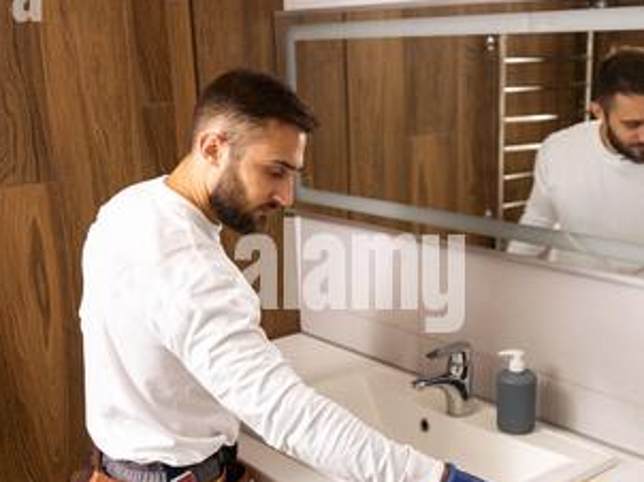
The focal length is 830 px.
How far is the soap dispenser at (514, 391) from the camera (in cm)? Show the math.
Edge pixels: (516, 349), (516, 435)
True size ≈ 17.9 cm
Size in pixels = 435 - 349 = 86 px
Depth = focal length × true size / size in pixels = 830 × 17.9 / 86 = 172.8 cm
